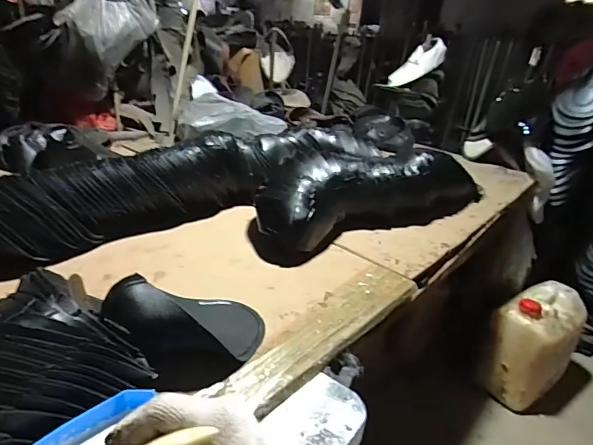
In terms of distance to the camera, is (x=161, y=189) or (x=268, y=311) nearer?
(x=268, y=311)

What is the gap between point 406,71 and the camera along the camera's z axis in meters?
1.828

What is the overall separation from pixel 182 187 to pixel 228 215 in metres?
0.145

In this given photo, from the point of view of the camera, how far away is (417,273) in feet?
2.983

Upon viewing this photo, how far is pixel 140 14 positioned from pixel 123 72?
285 mm

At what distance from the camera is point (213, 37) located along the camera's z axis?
2044 millimetres

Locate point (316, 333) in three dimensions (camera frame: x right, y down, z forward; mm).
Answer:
(33, 185, 711)

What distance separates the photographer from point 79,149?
3.907 feet

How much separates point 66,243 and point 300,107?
143.4cm

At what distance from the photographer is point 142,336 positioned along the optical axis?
568mm

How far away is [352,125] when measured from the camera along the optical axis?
1.887 m

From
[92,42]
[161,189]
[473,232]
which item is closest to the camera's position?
[161,189]

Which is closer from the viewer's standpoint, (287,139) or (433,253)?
(433,253)

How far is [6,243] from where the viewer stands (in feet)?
2.376

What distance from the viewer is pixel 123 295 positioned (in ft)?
1.950

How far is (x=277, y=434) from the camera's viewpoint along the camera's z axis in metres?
0.556

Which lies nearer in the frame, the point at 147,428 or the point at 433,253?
the point at 147,428

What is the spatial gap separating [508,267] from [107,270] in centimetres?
142.7

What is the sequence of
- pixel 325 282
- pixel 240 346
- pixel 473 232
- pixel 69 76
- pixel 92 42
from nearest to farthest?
pixel 240 346, pixel 325 282, pixel 473 232, pixel 92 42, pixel 69 76

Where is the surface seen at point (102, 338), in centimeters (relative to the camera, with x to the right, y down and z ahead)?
(-22.3, 13.3, 47.7)

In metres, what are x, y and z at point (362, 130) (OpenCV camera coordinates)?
(0.273, -0.384, 1.785)

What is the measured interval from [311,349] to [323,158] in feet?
1.719

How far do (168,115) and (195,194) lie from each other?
30.58 inches
